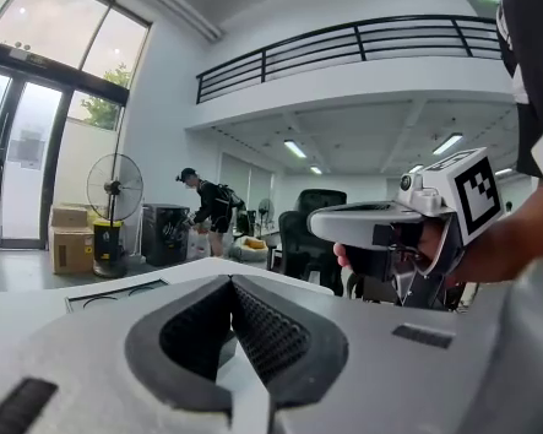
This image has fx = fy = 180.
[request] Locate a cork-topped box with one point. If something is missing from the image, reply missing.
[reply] missing
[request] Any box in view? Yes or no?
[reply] yes
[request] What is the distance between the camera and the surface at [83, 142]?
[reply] 1.77 metres
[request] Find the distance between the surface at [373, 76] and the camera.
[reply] 1.87 metres
